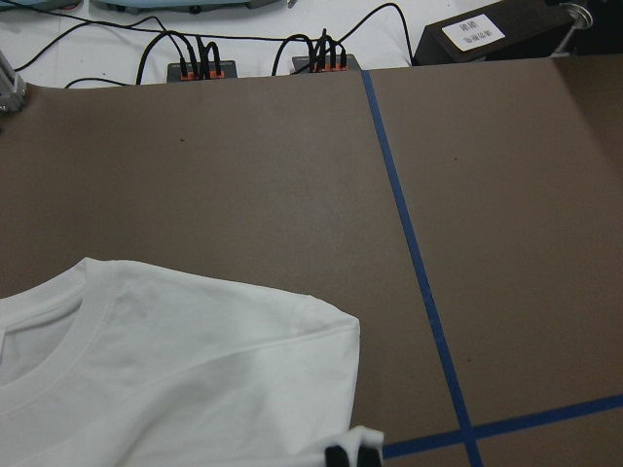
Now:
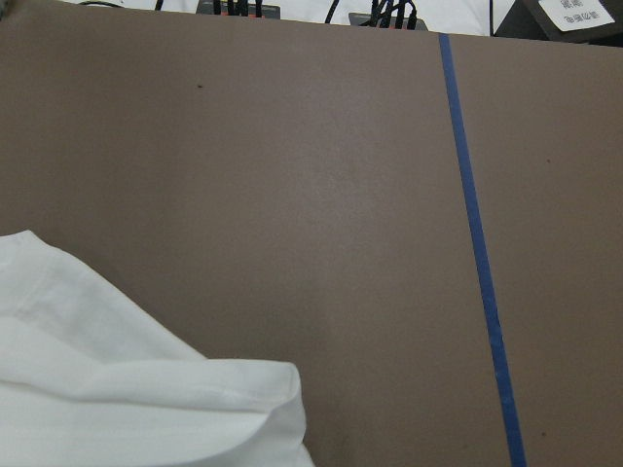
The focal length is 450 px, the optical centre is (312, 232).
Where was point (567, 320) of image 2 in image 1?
[479, 276]
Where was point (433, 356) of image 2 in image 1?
[382, 315]
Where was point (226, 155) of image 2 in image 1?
[209, 190]
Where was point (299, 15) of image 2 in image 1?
[251, 63]
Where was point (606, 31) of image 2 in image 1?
[499, 45]
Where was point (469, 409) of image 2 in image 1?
[413, 348]
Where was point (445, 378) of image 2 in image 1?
[393, 330]
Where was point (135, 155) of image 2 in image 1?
[141, 199]
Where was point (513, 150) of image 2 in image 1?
[428, 154]
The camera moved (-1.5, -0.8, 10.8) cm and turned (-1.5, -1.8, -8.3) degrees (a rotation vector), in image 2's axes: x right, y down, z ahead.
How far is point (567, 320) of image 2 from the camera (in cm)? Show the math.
Match in image 1: (479, 276)
Lens distortion: small
Corrected for the turn = (479, 276) rotated by (1.5, 1.8, 8.3) degrees = (487, 289)
Disparity in x = 487 - 567 = -80 px
Pixels from centre = 487 - 312 = 175 px
Depth = (focal length * move right - pixels from centre * move ahead) / disparity = (450 * (-1.5) - 175 * 10.8) / (-80) = (-675 - 1890) / (-80) = -2565 / (-80) = 32.1 cm
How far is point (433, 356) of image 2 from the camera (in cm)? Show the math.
Match in image 1: (382, 315)
Lens distortion: small
Corrected for the turn = (382, 315) rotated by (1.5, 1.8, 8.3) degrees = (384, 314)
Disparity in x = 384 - 433 = -49 px
Pixels from centre = 384 - 312 = 72 px
Depth = (focal length * move right - pixels from centre * move ahead) / disparity = (450 * (-1.5) - 72 * 10.8) / (-49) = (-675 - 777.6) / (-49) = -1452.6 / (-49) = 29.6 cm
